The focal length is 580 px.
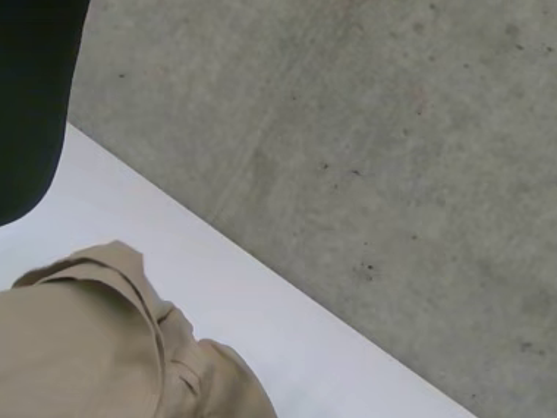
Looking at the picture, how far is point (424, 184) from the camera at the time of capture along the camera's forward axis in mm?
668

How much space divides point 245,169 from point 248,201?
0.138 feet

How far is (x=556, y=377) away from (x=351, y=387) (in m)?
0.24

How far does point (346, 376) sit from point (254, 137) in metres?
0.31

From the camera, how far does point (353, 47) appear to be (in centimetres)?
67.3

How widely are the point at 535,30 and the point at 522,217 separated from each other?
0.690 ft

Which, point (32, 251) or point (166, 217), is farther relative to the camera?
point (166, 217)

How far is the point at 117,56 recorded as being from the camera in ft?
2.62

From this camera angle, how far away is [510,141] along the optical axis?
62.2 centimetres

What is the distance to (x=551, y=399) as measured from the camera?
65.3 centimetres

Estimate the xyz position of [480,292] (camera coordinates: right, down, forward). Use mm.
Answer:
(236, 98, 664)

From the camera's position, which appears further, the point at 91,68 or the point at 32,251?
the point at 91,68

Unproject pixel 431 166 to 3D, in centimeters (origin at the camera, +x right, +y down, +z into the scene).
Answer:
(17.9, -4.9, 66.1)

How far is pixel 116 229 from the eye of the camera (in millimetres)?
671

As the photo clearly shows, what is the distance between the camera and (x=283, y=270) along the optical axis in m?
0.76

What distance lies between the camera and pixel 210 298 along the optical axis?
64.4 centimetres

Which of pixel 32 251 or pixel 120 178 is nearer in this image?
pixel 32 251

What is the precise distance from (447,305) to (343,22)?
36.0 cm

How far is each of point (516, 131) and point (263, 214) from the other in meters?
0.33

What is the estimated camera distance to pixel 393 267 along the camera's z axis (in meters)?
0.70

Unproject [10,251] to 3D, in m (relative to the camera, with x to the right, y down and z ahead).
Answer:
(-0.240, 0.037, 0.557)
